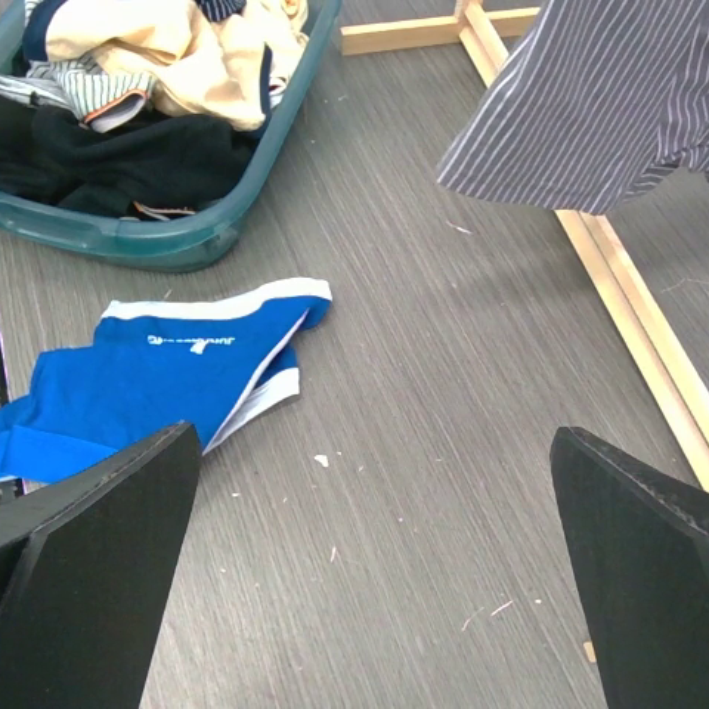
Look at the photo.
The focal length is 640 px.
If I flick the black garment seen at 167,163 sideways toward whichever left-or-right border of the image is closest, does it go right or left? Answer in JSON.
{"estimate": "left"}
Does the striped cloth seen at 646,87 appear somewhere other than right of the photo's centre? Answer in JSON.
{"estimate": "no"}
